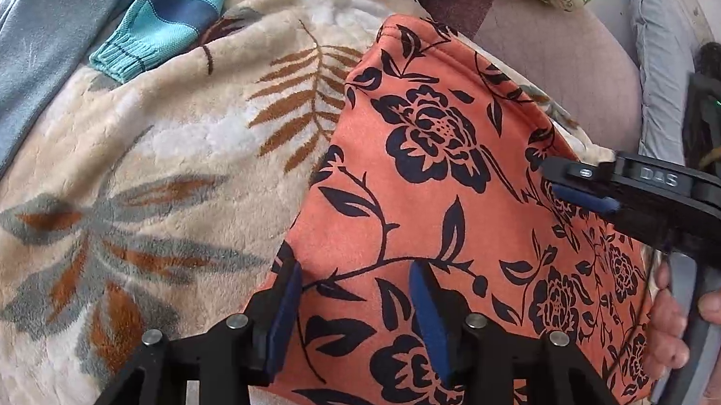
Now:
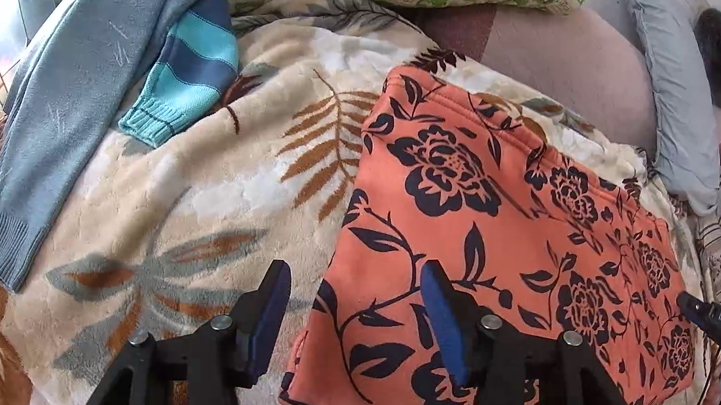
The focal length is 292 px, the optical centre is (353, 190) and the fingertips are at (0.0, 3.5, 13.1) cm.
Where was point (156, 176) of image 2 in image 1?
[118, 112]
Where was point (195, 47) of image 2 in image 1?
out of view
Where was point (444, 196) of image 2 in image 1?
[428, 161]
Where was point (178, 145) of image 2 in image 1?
[146, 81]
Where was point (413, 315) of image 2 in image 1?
[377, 291]
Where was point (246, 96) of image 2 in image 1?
[225, 37]
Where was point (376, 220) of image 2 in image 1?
[350, 181]
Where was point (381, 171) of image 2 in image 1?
[361, 127]
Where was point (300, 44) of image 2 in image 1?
out of view
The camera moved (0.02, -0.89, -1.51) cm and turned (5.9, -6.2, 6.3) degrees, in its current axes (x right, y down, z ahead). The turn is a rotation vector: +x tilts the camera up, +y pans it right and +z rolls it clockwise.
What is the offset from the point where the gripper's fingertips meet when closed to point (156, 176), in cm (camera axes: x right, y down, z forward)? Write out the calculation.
Match in image 1: (118, 112)
Lens distortion: too large to triangulate
Estimated depth ≈ 16.5 cm
Right of the camera ≈ -13.3 cm
Down from the camera ≈ -1.0 cm
Offset = (right, down, depth) - fingertips = (-13.3, -1.0, 16.5) - (0.0, 3.5, 13.1) = (-13.3, -4.5, 3.4) cm
Would closing now pinch that exact spot? no
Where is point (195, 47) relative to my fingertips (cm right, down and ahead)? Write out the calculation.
Match in image 1: out of view, so can't triangulate
Estimated depth ≈ 23.3 cm
Right of the camera ≈ -15.6 cm
Down from the camera ≈ -14.3 cm
Offset = (right, down, depth) - fingertips = (-15.6, -14.3, 23.3) - (0.0, 3.5, 13.1) = (-15.6, -17.8, 10.2) cm
Would closing now pinch that exact spot? no
